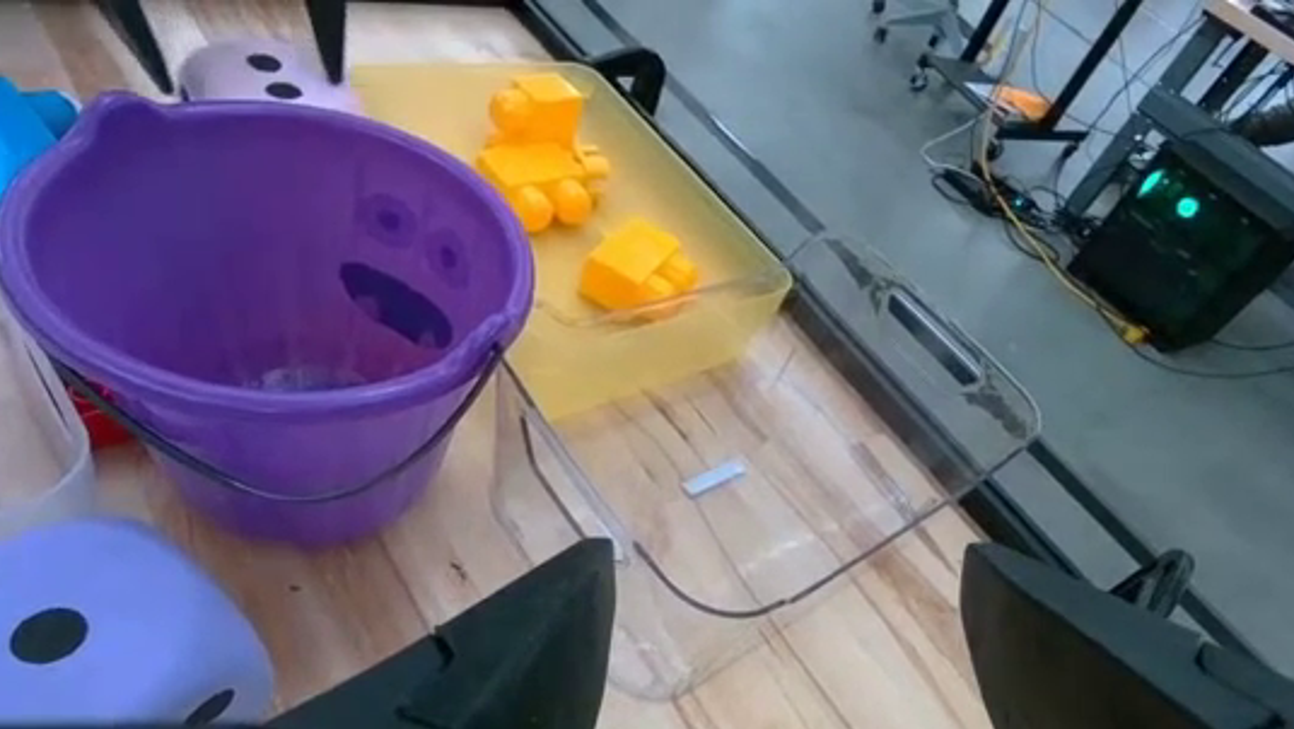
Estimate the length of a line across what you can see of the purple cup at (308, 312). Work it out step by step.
Actual span: about 17.3 cm
Opposite edges: (100, 97), (443, 451)
Apparent span = sqrt((443 - 100)^2 + (451 - 97)^2) = 493 px
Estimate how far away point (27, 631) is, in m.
0.22
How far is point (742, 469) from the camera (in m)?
0.47
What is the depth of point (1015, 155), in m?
3.23
